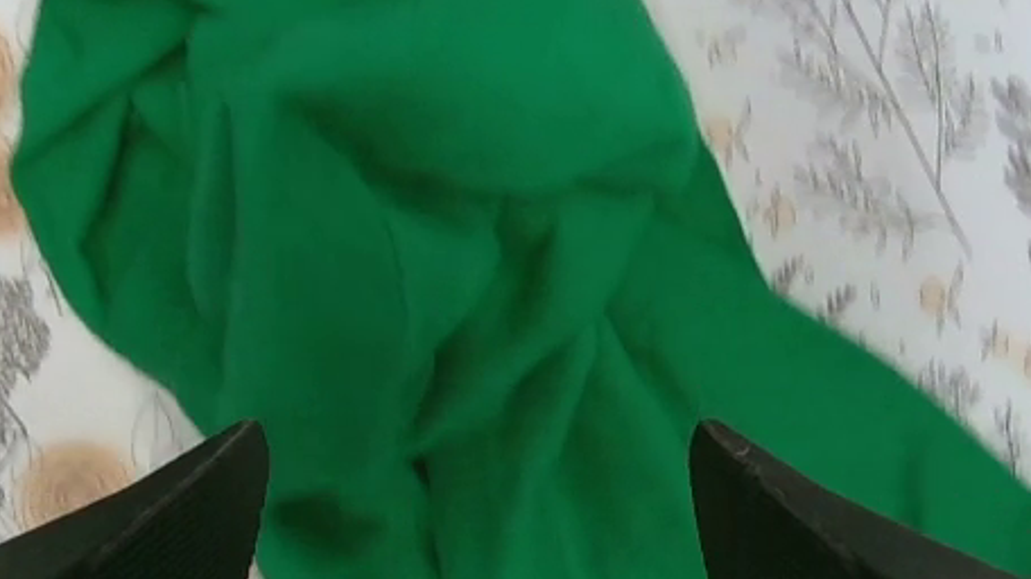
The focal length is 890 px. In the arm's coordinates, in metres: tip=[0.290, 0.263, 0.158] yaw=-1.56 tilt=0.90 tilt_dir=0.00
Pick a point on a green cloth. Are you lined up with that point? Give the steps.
Green cloth: pixel (365, 170)
Going straight down, the gripper lands at: (477, 404)
Gap right in the image ~ -0.027 m
Gap up in the image ~ 0.060 m
Image right, in the arm's axes = (cos(yaw), sin(yaw)) = (cos(-1.56), sin(-1.56)) = (0.011, -1.000)
Image up, in the arm's axes = (-sin(yaw), cos(yaw)) = (1.000, 0.011)
Move = gap right * image right + gap up * image up = -0.027 * (0.011, -1.000) + 0.060 * (1.000, 0.011) = (0.060, 0.028) m
New position = tip + move = (0.290, 0.263) + (0.060, 0.028) = (0.350, 0.291) m
Length of the move = sqrt(0.060**2 + 0.028**2) = 0.066 m
Lined up (within 0.02 m)? 0.066 >= 0.02, so no
